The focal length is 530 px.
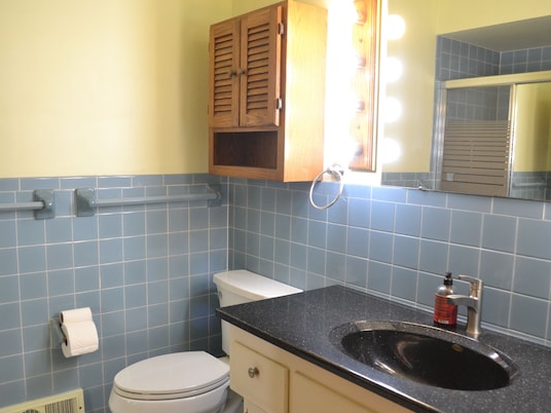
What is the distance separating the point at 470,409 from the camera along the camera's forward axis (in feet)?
3.56

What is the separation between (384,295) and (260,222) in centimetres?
78

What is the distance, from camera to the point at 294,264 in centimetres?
227

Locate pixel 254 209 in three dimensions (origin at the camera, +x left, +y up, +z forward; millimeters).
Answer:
(98, -12, 2486)

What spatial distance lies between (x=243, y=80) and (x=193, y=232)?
793mm

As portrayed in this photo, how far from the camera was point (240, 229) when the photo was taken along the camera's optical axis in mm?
2598

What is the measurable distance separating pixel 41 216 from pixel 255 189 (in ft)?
3.01

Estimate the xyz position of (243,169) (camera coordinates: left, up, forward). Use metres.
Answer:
(0.13, 0.15, 2.19)

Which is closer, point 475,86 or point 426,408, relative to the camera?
point 426,408

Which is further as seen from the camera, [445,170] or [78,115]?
[78,115]

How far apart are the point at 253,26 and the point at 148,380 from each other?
1408 millimetres

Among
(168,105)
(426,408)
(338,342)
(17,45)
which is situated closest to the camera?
(426,408)

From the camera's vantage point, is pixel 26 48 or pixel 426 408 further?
pixel 26 48

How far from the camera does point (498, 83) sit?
151cm

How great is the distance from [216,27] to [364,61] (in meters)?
0.69

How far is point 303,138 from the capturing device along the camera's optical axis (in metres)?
2.01

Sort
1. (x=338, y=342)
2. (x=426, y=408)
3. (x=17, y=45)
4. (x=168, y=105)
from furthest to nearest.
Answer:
(x=168, y=105)
(x=17, y=45)
(x=338, y=342)
(x=426, y=408)

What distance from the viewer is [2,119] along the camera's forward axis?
199cm

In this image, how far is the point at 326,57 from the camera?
80.5 inches

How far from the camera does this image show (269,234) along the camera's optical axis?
2401 mm

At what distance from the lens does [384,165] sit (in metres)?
1.87

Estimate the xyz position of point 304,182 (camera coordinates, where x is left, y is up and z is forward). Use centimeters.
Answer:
(-12, 10, 219)

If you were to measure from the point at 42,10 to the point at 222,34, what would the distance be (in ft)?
2.28
